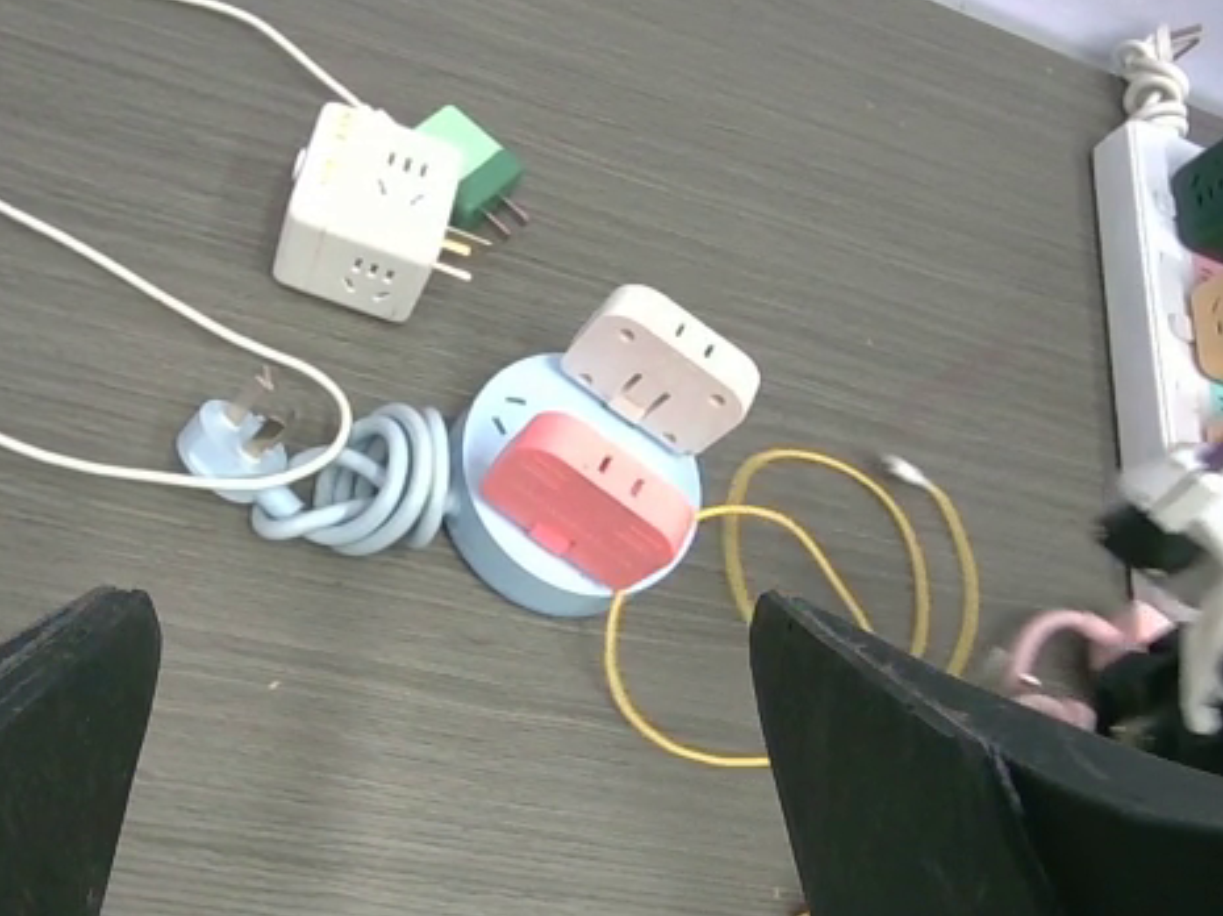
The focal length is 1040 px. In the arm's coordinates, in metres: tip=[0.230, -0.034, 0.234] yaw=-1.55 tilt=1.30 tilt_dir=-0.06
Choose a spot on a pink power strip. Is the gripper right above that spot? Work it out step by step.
Pink power strip: pixel (564, 483)
Going straight down, the gripper lands at: (265, 800)
Gap right in the picture ~ 0.078 m
Gap up in the picture ~ 0.092 m
Picture right, in the arm's axes = (cos(yaw), sin(yaw)) = (cos(-1.55), sin(-1.55)) = (0.021, -1.000)
Picture up, in the arm's axes = (-sin(yaw), cos(yaw)) = (1.000, 0.021)
Move = gap right * picture right + gap up * picture up = 0.078 * (0.021, -1.000) + 0.092 * (1.000, 0.021) = (0.094, -0.076) m
New position = tip + move = (0.230, -0.034) + (0.094, -0.076) = (0.324, -0.110) m
Length of the move = sqrt(0.094**2 + (-0.076)**2) = 0.121 m
Lined up (within 0.02 m)? 0.121 >= 0.02, so no
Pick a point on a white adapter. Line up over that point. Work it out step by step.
White adapter: pixel (364, 232)
Going straight down, the gripper lands at: (265, 800)
Gap right in the picture ~ 0.013 m
Gap up in the picture ~ 0.192 m
Picture right, in the arm's axes = (cos(yaw), sin(yaw)) = (cos(-1.55), sin(-1.55)) = (0.021, -1.000)
Picture up, in the arm's axes = (-sin(yaw), cos(yaw)) = (1.000, 0.021)
Move = gap right * picture right + gap up * picture up = 0.013 * (0.021, -1.000) + 0.192 * (1.000, 0.021) = (0.192, -0.009) m
New position = tip + move = (0.230, -0.034) + (0.192, -0.009) = (0.422, -0.043) m
Length of the move = sqrt(0.192**2 + (-0.009)**2) = 0.192 m
Lined up before moving (within 0.02 m)? 0.192 >= 0.02, so no
